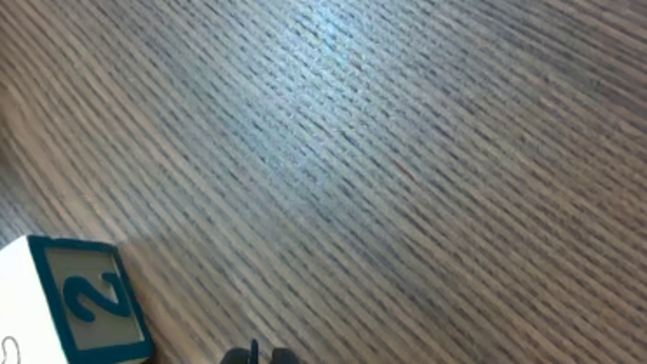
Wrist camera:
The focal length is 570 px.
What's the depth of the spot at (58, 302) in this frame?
0.106 meters
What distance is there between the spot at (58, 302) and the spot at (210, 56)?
0.066 meters
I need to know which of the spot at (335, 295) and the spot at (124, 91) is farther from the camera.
the spot at (124, 91)
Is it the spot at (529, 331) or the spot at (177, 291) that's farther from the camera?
the spot at (177, 291)
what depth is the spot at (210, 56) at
0.135 meters
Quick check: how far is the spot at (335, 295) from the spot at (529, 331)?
0.036 meters
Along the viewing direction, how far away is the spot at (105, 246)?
0.130 meters
